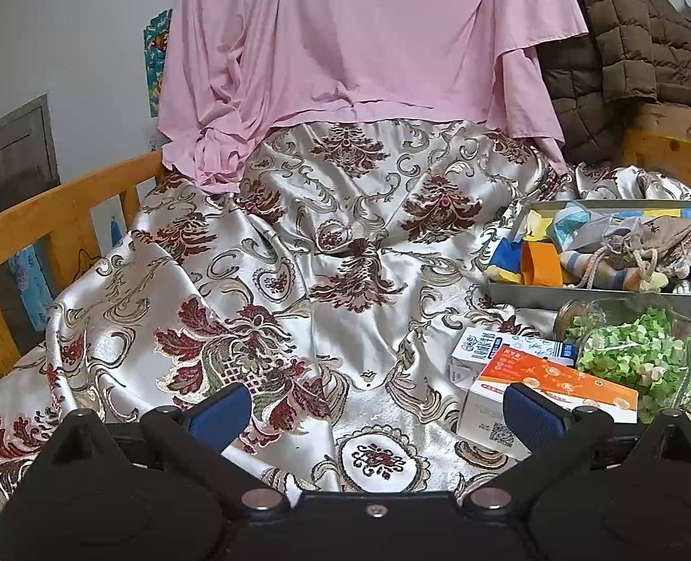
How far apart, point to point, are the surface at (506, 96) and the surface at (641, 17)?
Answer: Around 16.6 inches.
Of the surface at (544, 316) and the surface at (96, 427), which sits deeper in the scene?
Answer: The surface at (544, 316).
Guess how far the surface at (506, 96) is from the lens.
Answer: Around 32.4 inches.
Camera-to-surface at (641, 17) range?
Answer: Around 21.1 inches.
